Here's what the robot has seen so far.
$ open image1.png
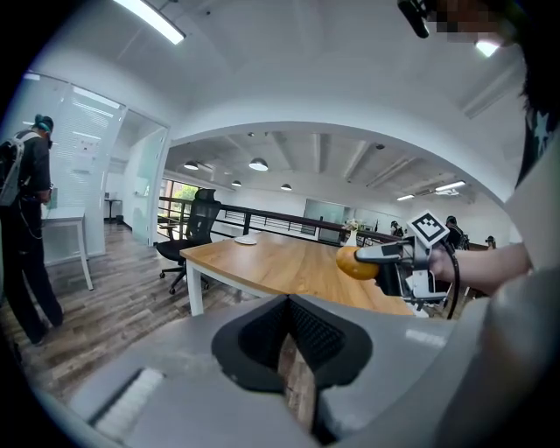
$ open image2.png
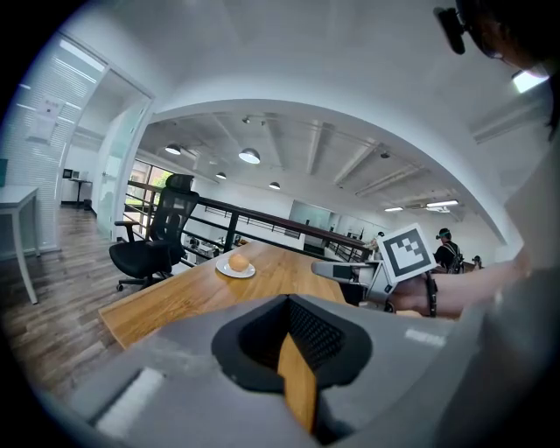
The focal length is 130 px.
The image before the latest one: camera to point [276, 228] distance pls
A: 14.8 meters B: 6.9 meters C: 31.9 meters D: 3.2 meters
B
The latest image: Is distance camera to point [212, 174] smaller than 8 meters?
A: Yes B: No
A
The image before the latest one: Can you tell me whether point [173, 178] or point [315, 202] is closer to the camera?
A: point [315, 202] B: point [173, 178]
B
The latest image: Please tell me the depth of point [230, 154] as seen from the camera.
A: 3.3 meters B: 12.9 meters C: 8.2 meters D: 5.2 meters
D
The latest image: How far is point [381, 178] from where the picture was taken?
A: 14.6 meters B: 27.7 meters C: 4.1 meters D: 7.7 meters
C
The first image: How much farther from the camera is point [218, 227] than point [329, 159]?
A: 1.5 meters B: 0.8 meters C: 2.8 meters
B
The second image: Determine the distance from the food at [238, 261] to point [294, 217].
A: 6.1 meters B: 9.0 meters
A
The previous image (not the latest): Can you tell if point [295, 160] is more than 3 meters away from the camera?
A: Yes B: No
A
